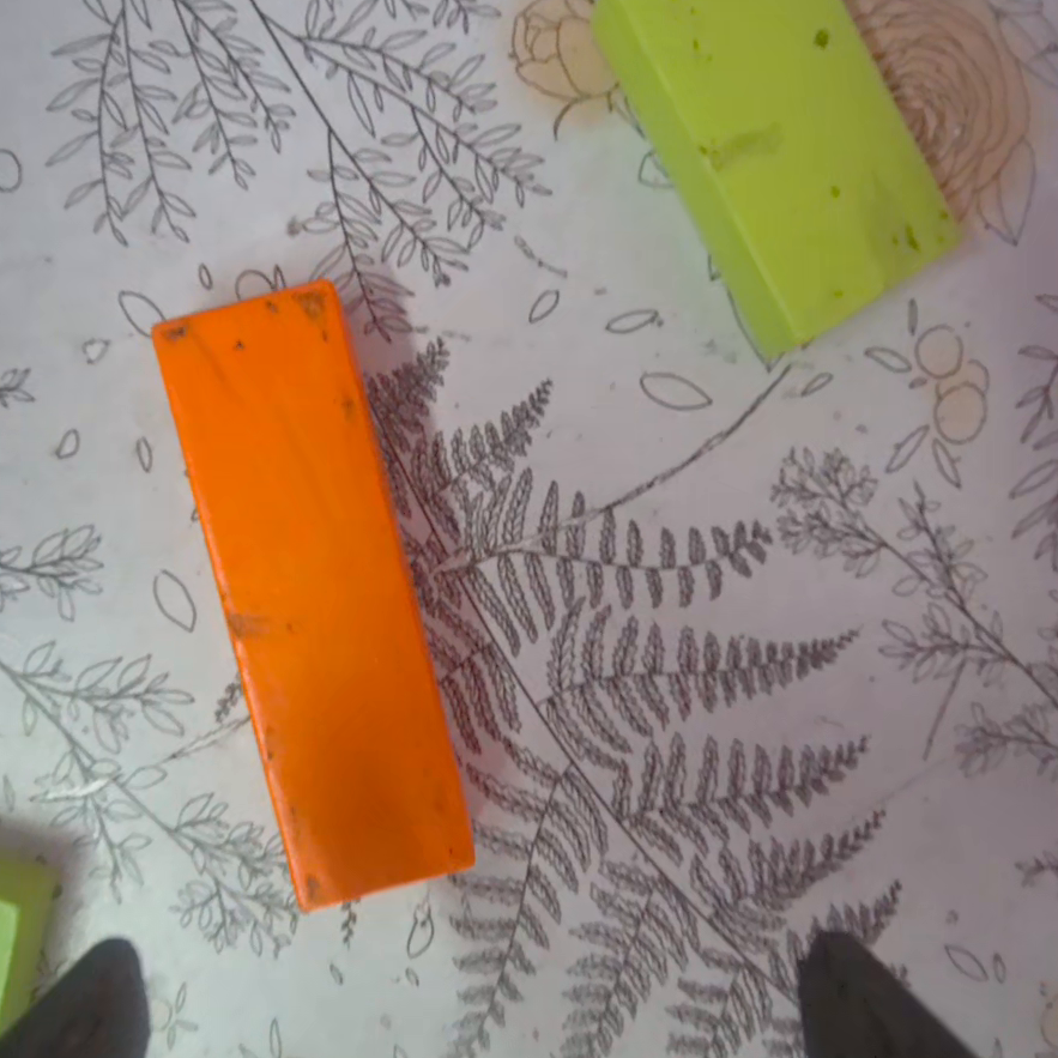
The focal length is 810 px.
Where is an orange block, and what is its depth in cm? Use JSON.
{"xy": [260, 370], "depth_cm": 12.4}
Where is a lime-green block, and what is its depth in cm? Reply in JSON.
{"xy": [724, 30], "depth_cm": 12.1}
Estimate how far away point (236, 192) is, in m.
0.14
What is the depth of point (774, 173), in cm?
12.3
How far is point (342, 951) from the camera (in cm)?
14.4
